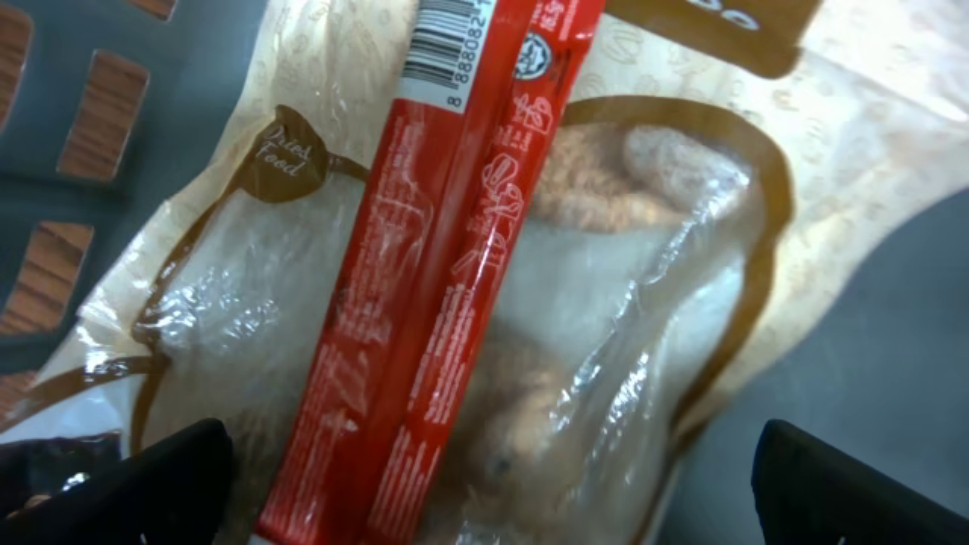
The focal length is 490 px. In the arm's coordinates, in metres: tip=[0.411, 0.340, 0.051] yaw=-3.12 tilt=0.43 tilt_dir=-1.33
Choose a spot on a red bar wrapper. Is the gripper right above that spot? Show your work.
Red bar wrapper: at (344, 403)
Where the gripper would land: (481, 448)
Offset right in the image ≈ -0.022 m
Offset up in the image ≈ 0.012 m
Image right, in the arm's axes = (cos(yaw), sin(yaw)) = (cos(-3.12), sin(-3.12)) = (-1.000, -0.022)
Image up, in the arm's axes = (-sin(yaw), cos(yaw)) = (0.022, -1.000)
Move = offset right · image right + offset up · image up = -0.022 · (-1.000, -0.022) + 0.012 · (0.022, -1.000) = (0.022, -0.012) m
Target = tip + move = (0.411, 0.340) + (0.022, -0.012) = (0.433, 0.328) m
Distance to move = √(0.022² + (-0.012)²) = 0.025 m
Lined up (within 0.02 m)? 0.025 ≥ 0.02, so no
